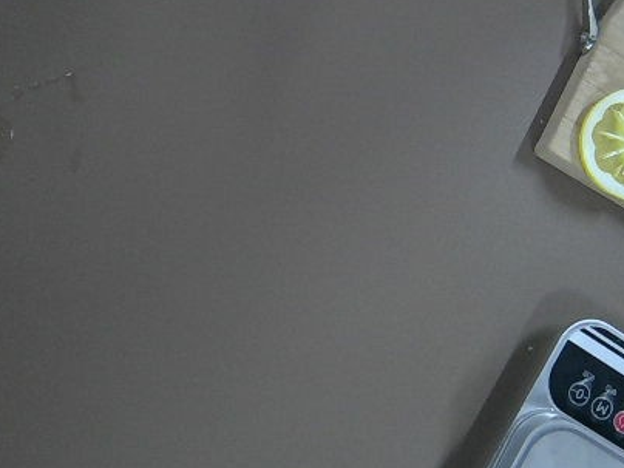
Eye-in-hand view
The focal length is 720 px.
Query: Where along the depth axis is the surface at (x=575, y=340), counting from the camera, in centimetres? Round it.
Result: ~36cm
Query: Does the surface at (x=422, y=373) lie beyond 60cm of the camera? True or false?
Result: False
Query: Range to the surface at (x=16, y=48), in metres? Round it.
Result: ~0.35m
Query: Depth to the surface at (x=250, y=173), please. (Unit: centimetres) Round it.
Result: ~36cm
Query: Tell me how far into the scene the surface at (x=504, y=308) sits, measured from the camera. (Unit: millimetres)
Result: ~378mm
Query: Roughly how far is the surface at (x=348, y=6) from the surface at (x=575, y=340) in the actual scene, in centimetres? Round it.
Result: ~21cm
